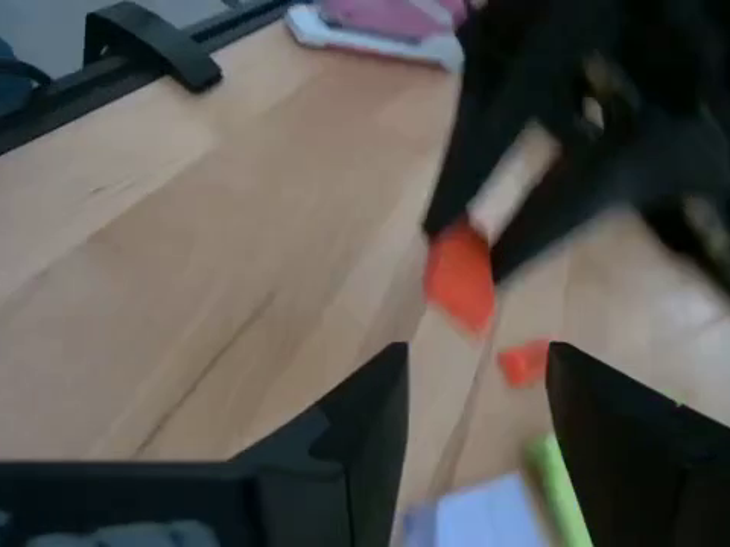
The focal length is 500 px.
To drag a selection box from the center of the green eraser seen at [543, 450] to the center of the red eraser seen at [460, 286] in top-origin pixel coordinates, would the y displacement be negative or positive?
negative

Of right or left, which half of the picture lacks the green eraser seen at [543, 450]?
left

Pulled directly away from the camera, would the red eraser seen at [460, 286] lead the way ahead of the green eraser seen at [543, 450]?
no

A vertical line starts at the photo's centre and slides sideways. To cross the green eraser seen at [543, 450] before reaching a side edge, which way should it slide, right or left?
right

